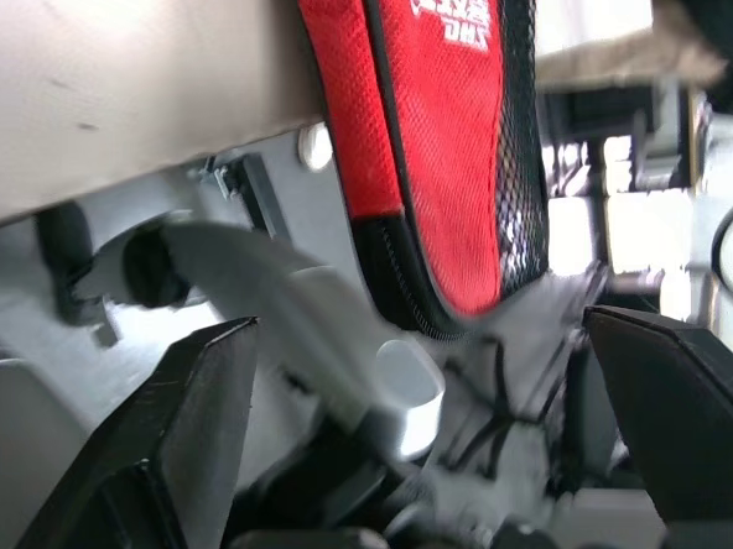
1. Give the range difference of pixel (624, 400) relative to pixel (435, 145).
-3.9cm.
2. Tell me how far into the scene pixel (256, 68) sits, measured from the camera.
11.6cm.
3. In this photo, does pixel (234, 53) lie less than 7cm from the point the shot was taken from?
No.
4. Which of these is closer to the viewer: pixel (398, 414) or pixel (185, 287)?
Pixel (398, 414).
